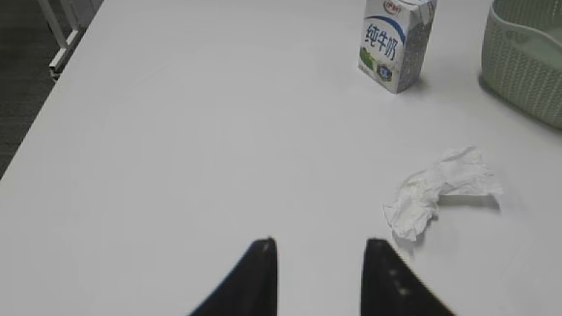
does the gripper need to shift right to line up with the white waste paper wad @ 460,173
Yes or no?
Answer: Yes
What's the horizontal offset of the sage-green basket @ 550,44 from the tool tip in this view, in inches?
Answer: 8.4in right
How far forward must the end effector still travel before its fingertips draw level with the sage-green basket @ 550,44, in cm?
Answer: Around 34.1cm
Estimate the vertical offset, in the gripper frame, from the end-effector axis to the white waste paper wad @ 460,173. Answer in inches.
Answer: 3.9in down
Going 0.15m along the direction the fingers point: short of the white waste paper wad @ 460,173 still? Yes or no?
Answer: Yes
